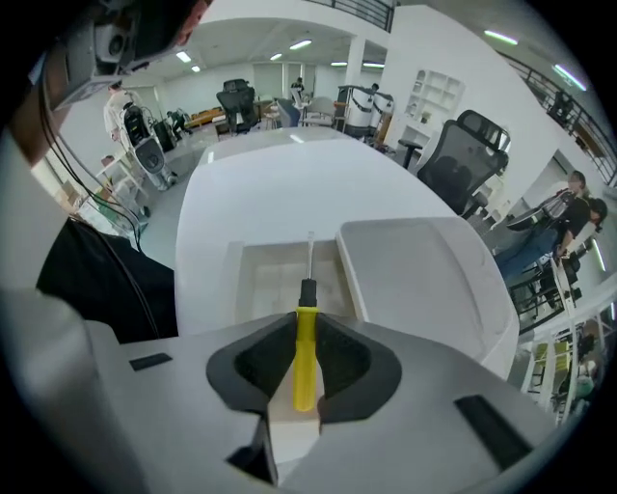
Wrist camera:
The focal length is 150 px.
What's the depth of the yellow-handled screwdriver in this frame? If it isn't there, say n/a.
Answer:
It's 3.5 inches away.
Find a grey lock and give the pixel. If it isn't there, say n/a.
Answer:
n/a
